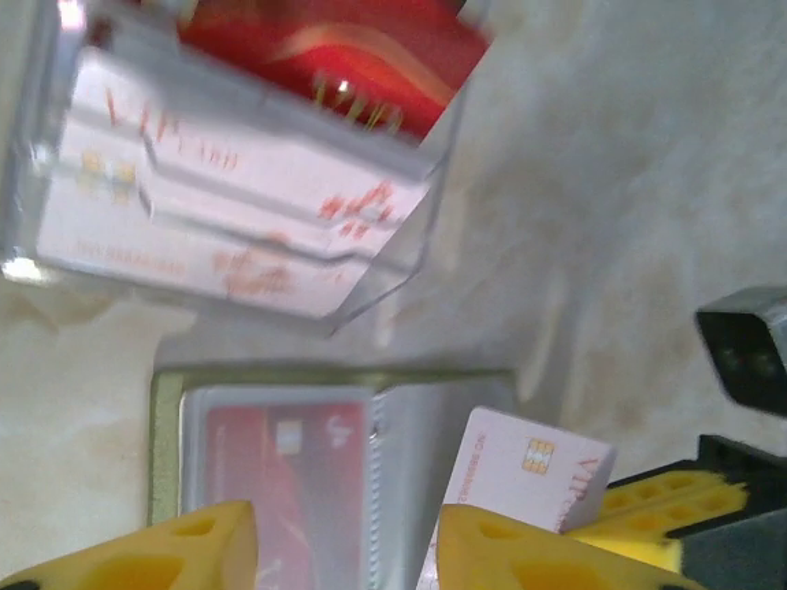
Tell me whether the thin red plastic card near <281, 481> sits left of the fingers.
Yes.
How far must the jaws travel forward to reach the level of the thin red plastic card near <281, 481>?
Approx. 61 millimetres.
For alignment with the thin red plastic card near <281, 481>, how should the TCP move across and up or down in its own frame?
Left: 20 millimetres / down: 43 millimetres.
